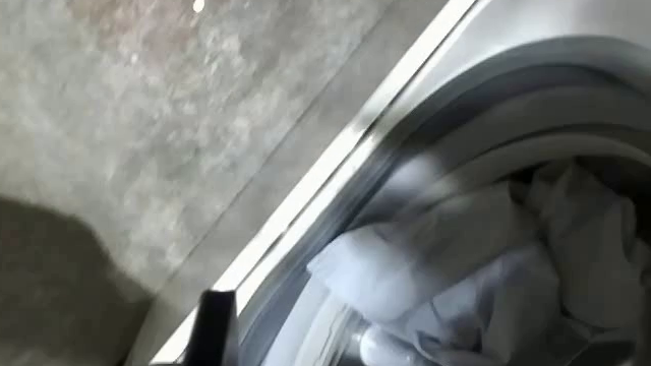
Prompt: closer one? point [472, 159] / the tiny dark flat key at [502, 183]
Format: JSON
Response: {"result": null}

Prompt: Point to the floor, then give the depth in m. Format: JSON
Response: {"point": [132, 60], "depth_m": 1.074}

